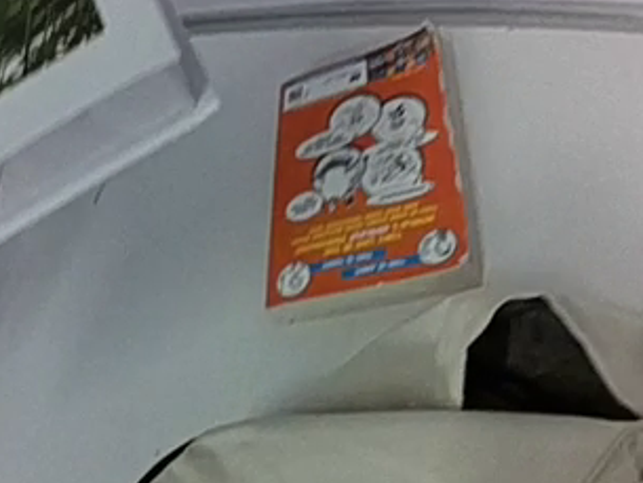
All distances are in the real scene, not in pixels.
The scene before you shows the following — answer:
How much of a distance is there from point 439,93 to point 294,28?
219mm

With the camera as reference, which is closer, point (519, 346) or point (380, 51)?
point (519, 346)

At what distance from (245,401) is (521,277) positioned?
190 millimetres

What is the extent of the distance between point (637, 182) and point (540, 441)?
0.672ft

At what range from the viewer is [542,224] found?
0.433 meters

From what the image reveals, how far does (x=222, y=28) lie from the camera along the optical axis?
0.707 meters

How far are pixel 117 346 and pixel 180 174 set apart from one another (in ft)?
0.532

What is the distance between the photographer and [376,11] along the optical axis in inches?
24.01

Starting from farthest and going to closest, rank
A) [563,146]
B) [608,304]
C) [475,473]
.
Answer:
[563,146] > [608,304] > [475,473]

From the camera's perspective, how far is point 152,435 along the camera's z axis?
0.474 meters

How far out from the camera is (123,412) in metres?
0.496

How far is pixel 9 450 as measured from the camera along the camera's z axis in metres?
0.527

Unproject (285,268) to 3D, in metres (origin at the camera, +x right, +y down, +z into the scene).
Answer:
(-0.023, 0.018, 0.472)

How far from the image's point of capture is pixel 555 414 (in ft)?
0.999

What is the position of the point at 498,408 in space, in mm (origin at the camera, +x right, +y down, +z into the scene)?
(81, 75, 317)

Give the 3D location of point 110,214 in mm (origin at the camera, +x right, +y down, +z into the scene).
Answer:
(-186, -26, 626)

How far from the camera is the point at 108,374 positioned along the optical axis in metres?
0.523

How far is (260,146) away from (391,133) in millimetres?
133

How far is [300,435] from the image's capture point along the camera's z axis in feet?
1.123

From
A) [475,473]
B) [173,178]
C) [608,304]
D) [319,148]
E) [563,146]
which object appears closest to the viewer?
[475,473]

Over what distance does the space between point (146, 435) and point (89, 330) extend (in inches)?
4.77

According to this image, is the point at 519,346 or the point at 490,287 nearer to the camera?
the point at 519,346

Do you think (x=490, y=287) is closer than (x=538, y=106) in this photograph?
Yes
